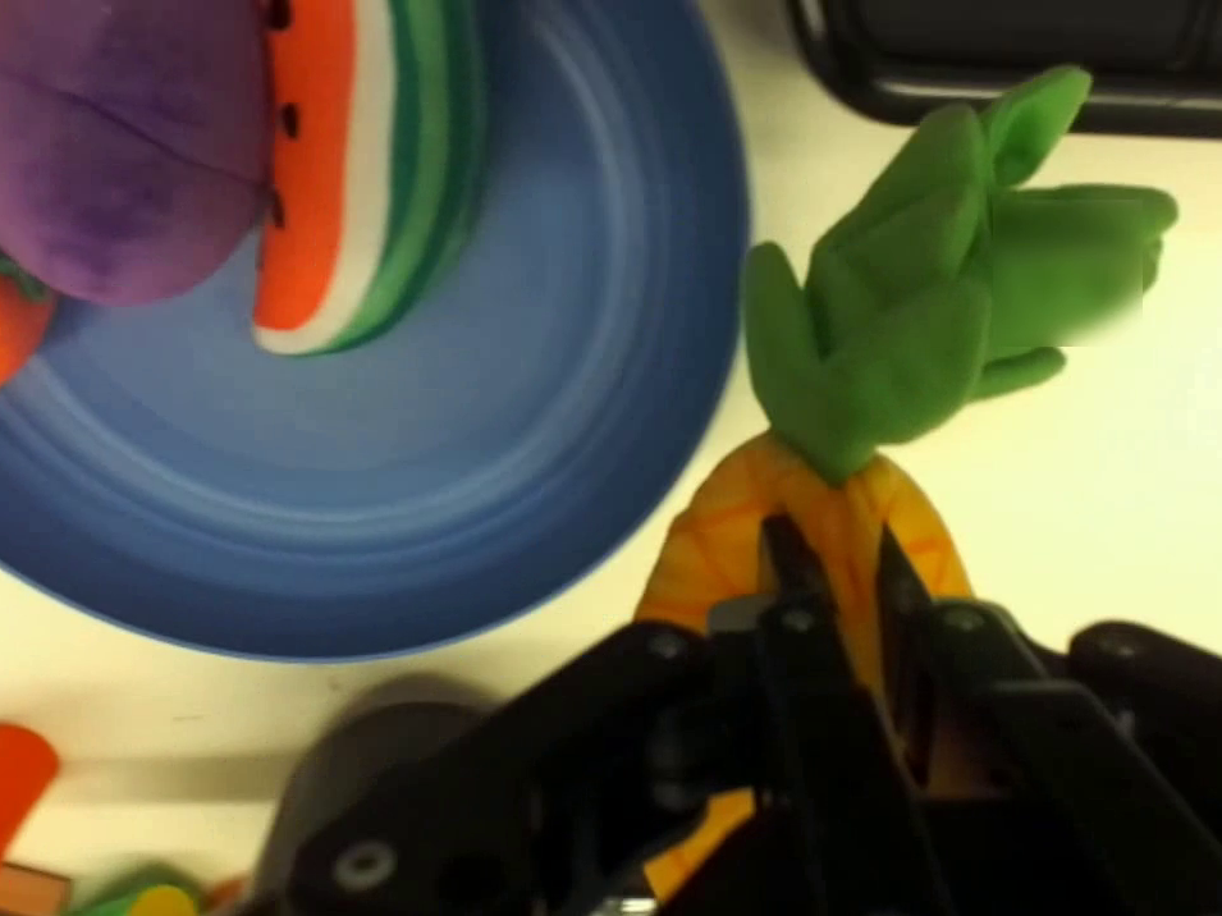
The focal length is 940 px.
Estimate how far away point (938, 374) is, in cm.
15.3
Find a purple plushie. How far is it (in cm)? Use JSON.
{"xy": [106, 136], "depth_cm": 19.5}
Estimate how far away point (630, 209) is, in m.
0.27
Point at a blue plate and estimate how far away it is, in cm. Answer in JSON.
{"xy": [311, 509], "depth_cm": 31.0}
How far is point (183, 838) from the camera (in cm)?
37.8
